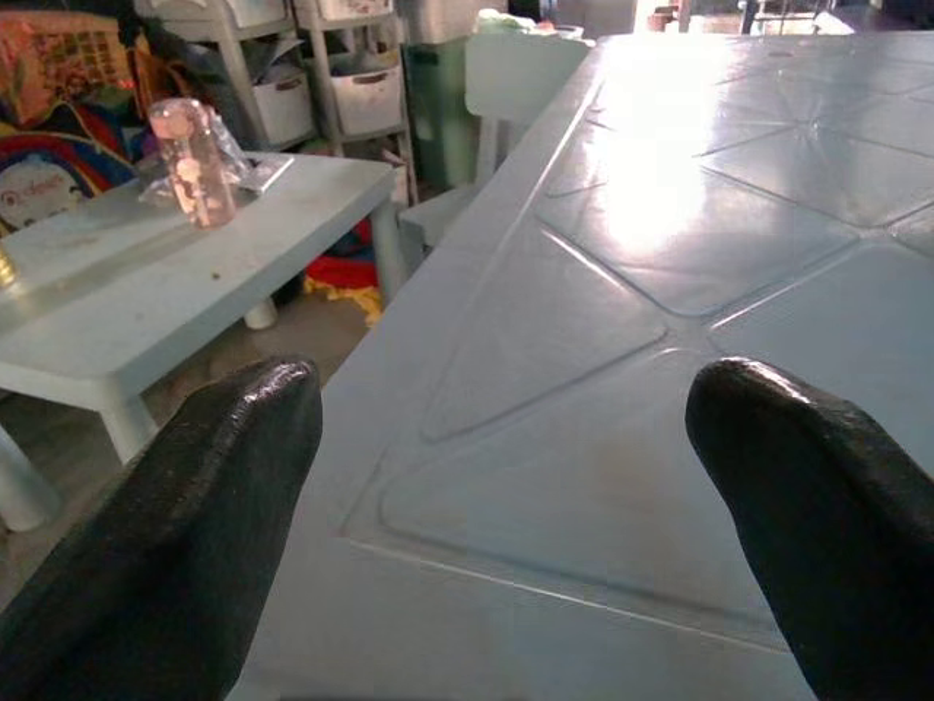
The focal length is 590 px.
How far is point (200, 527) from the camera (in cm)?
6.1
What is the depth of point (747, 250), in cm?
24.0
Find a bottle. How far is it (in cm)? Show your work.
Location: (180, 120)
Endpoints: (168, 171), (219, 153)
Size in pixels = sqrt((219 - 168)**2 + (171 - 153)**2) = 54 px
Actual size ~ 8.1 cm
Distance = focal length * actual size / size in pixels = 590 * 8.1 / 54 = 88.5 cm
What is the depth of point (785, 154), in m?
0.35
